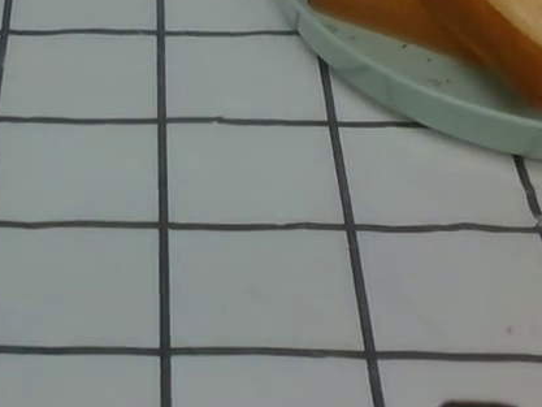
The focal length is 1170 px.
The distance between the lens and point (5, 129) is 32 cm.
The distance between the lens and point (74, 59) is 34 cm.
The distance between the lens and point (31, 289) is 28 cm.
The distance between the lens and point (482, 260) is 31 cm.
